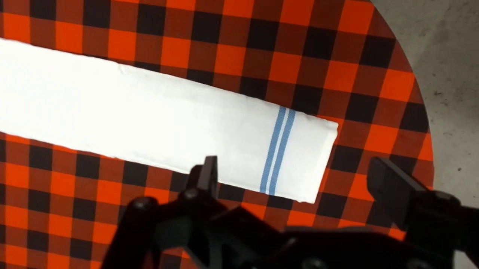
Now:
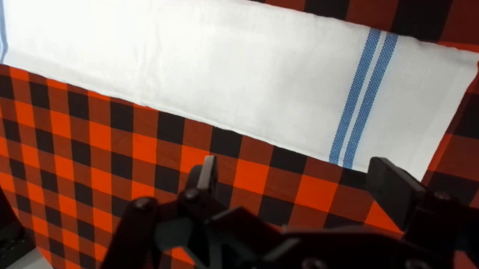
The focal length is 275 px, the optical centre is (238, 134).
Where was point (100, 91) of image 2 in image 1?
[68, 146]
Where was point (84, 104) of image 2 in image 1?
[47, 156]
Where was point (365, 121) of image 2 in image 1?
[281, 163]
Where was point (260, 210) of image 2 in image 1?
hidden
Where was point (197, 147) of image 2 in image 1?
[158, 187]
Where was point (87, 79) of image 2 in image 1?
[54, 135]
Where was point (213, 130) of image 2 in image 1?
[173, 174]
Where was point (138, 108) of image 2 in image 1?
[105, 159]
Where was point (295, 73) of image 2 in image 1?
[234, 132]
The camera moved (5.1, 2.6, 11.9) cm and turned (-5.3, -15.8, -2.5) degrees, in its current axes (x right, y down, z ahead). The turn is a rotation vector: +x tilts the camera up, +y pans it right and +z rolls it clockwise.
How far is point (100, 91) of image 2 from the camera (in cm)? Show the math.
Same point in image 1: (68, 146)
Lens distortion: small
With the camera's turn undone = (68, 146) rotated by (5.3, 15.8, 2.5) degrees = (160, 115)
Shift in x = 160 - 100 = 60 px
Pixels from centre = 160 - 238 = -78 px
Depth = (focal length * move right - pixels from centre * move ahead) / shift = (275 * 5.1 - (-78) * 11.9) / 60 = (1402.5 - (-928.2)) / 60 = 2330.7 / 60 = 38.8 cm
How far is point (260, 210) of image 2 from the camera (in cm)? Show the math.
Same point in image 1: hidden, so can't triangulate
Depth: about 36.5 cm
